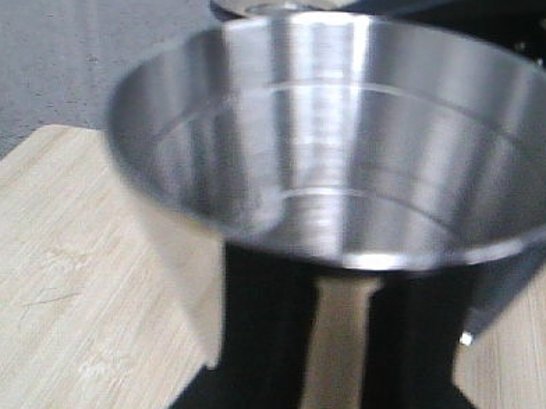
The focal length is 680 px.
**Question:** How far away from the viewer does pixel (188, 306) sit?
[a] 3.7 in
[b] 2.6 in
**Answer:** [b] 2.6 in

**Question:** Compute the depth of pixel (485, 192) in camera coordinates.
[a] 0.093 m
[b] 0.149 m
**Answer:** [a] 0.093 m

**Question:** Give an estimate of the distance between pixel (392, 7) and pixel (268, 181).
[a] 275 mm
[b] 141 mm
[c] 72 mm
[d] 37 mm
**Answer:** [c] 72 mm

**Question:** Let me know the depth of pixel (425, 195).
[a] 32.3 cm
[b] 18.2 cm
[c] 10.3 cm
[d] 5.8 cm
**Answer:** [c] 10.3 cm

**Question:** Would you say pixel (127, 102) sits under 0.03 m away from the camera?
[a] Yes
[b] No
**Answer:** [b] No

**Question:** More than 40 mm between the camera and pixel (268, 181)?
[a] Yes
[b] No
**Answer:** [a] Yes

